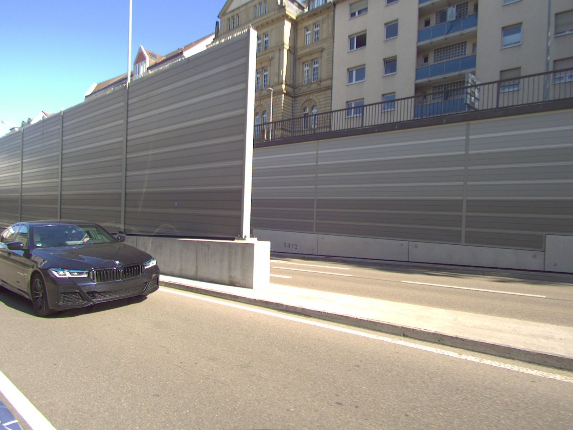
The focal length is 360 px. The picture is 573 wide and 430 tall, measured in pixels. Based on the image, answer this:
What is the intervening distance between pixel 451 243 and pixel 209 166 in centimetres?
921

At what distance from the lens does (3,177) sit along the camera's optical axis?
17.9 m

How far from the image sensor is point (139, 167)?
9408 millimetres

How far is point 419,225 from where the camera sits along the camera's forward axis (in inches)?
526

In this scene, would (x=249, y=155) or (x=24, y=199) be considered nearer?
(x=249, y=155)

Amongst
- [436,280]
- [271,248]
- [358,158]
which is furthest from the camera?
[358,158]

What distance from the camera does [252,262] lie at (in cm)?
662

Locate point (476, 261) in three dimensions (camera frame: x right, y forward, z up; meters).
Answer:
(6.23, 12.18, -1.49)

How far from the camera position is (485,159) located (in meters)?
12.1

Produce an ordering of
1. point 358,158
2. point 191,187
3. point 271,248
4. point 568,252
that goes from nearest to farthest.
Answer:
point 271,248 → point 191,187 → point 568,252 → point 358,158

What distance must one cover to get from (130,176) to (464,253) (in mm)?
10881

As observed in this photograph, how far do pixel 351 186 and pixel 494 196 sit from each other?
5095 mm

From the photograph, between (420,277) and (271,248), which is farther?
(420,277)

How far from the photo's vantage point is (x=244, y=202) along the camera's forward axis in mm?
6987

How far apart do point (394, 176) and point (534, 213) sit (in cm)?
449

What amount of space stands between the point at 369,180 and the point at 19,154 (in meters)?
16.2

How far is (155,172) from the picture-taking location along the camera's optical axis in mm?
8913

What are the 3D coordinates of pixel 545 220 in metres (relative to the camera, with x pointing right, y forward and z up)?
(7.67, 11.12, -0.16)

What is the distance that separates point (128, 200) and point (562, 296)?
10519mm

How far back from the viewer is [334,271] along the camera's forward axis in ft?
38.0

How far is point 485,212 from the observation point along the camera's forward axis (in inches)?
476

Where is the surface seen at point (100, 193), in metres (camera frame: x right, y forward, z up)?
(-5.90, 10.95, 0.66)

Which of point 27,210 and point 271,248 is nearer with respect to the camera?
point 271,248
